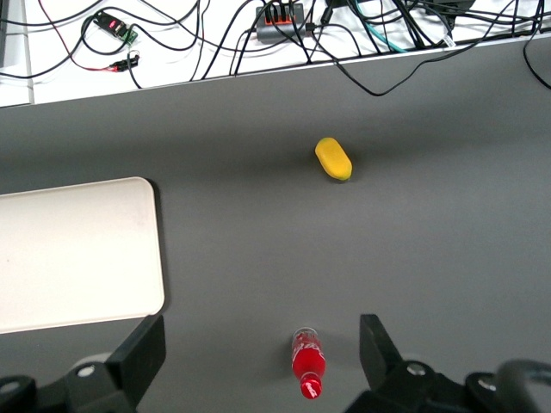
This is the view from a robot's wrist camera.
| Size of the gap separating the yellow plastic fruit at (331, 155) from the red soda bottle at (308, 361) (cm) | 27.6 |
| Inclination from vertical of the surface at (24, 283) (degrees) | 89 |
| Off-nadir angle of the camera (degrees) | 5 |
